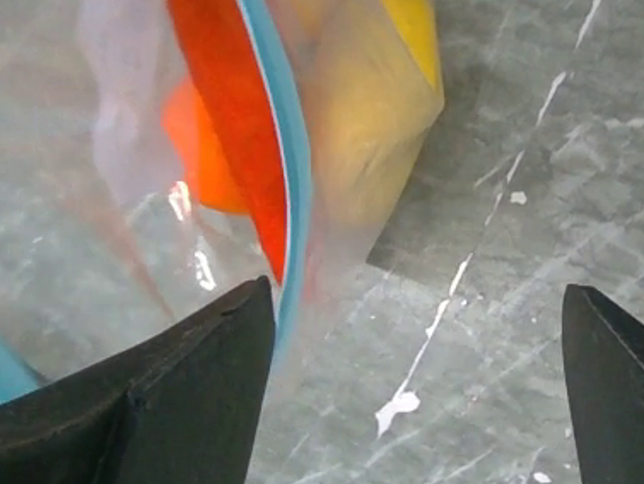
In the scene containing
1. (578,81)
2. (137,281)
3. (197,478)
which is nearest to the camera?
(197,478)

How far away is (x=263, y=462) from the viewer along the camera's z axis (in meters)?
0.448

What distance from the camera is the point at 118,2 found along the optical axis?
1.449ft

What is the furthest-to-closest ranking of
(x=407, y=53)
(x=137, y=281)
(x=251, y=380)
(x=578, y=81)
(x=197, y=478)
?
(x=137, y=281) > (x=578, y=81) > (x=407, y=53) > (x=251, y=380) > (x=197, y=478)

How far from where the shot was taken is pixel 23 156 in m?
0.495

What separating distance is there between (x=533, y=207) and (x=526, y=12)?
0.092 meters

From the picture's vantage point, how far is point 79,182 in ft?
1.565

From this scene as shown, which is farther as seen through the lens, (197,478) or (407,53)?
(407,53)

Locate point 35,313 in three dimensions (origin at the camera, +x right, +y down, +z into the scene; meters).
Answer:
(-0.180, 0.045, 0.514)

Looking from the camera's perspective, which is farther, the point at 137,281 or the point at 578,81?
the point at 137,281

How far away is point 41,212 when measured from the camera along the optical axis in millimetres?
496

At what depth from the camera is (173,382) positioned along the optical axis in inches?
3.99

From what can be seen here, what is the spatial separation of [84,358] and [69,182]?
0.365 ft

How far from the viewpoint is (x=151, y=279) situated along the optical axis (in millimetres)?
464

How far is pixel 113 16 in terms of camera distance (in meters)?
0.445

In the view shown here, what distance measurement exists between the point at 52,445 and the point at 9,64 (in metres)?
0.463

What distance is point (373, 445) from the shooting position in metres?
0.411

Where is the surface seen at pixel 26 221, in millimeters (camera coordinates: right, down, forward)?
(-183, -14, 504)

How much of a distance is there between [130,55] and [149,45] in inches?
0.57

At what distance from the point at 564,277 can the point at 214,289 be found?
0.202 meters

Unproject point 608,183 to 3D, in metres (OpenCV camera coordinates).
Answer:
(0.133, -0.027, 0.328)

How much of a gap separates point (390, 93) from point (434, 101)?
4.7 cm

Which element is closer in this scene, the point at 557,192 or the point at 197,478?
the point at 197,478
